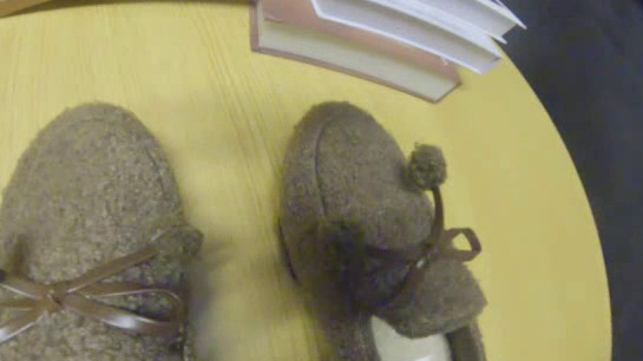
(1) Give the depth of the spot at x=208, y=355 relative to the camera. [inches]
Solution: ~6.6 inches
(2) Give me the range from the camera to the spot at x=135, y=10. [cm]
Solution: ~26.4 centimeters
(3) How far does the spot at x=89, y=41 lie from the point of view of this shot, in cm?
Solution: ~23.3 centimeters
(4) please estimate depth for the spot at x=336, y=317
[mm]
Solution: ~146 millimeters
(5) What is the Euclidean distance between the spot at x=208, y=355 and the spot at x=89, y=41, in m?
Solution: ~0.258 meters
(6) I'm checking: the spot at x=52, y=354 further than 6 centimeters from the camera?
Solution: yes
